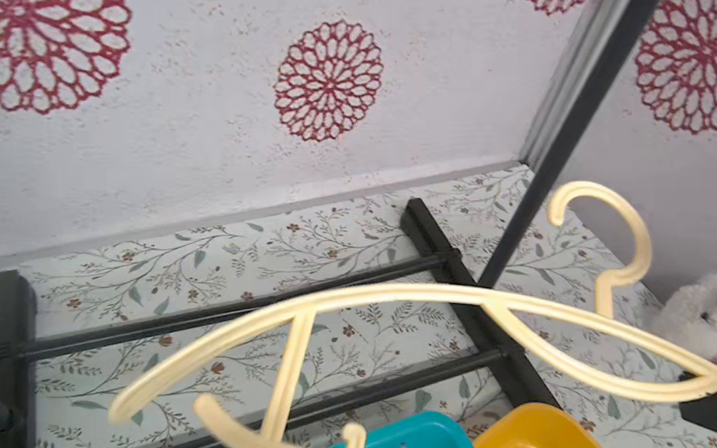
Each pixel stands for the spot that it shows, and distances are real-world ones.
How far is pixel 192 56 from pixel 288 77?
12.1 centimetres

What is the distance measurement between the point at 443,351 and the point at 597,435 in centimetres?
20.1

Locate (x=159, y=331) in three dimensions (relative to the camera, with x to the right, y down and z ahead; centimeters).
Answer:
(-23.2, 11.9, 53.7)

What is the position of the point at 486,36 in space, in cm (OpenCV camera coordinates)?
(18.2, -24.5, 73.2)

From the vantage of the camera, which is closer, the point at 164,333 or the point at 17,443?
the point at 17,443

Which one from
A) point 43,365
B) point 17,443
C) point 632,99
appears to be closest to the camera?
point 17,443

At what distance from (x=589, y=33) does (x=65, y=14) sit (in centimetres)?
71.4

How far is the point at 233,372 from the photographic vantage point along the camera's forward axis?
1.754ft

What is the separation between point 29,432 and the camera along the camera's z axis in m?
0.439

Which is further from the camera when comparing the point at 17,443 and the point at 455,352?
the point at 455,352

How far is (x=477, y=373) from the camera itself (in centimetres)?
58.4

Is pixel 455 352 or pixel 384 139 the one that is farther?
pixel 384 139

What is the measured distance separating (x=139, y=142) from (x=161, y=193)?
83 millimetres

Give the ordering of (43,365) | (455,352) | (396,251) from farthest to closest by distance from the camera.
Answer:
(396,251) → (455,352) → (43,365)

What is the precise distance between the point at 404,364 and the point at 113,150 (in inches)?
18.15

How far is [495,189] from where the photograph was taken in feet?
2.817

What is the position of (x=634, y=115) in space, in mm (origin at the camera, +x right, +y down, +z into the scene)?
(474, -167, 866)

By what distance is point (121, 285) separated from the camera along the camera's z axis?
23.43 inches

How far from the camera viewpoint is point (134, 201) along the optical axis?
70.1 centimetres

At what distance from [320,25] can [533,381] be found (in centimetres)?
49.0

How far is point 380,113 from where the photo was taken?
75.2 centimetres

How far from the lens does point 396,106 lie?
0.755 metres

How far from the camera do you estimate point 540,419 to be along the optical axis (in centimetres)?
50.7
